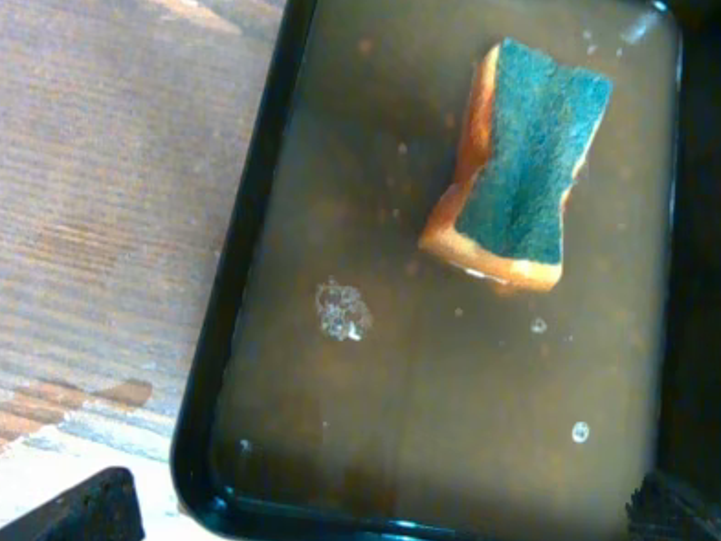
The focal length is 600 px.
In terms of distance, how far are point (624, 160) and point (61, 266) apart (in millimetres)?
238

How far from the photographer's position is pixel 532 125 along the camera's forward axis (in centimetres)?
23.4

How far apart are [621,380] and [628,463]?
3.3 centimetres

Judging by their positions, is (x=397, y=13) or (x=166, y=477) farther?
(x=397, y=13)

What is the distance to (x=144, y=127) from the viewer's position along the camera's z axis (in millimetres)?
243

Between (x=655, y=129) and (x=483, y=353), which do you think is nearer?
(x=483, y=353)

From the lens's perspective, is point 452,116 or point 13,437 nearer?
point 13,437

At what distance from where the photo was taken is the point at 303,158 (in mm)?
245

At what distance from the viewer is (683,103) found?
0.27 metres

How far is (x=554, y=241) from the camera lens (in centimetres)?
22.5

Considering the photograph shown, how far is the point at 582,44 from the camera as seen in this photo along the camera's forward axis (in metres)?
0.28

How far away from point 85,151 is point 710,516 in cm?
23.7

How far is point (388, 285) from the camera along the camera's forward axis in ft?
0.78

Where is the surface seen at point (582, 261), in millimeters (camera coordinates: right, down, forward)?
(95, -4, 251)

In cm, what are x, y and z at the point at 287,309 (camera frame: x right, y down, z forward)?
(-2.8, 1.5, 23.0)

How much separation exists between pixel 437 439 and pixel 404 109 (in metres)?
0.14

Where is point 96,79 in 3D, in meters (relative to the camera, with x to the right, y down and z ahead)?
(-0.105, -0.076, 0.245)

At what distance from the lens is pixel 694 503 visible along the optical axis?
7.7 centimetres

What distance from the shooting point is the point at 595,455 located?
9.14 inches

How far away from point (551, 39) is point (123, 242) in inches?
8.15

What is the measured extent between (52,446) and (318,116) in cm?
16.0
